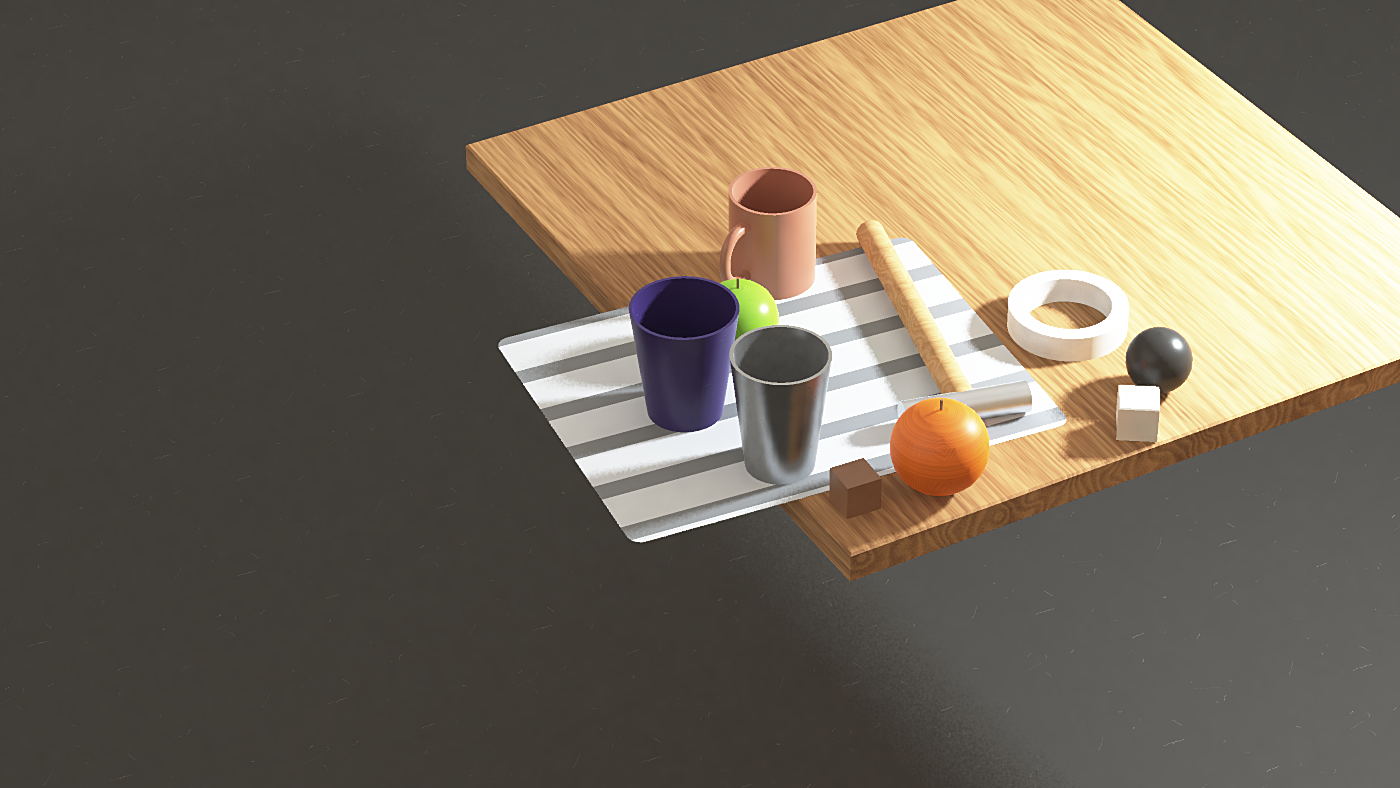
The camera sees the hammer at (933, 338) at a depth of 3.09 m.
The cup at (684, 349) lies at roughly 2.96 m from the camera.
In this image, the depth of the mug at (771, 231) is roughly 3.14 m.
Looking through the camera, the point at (778, 234) is about 3.14 m away.
Between the point at (850, 307) and the point at (14, 648), the one that lies farther from the camera is the point at (14, 648).
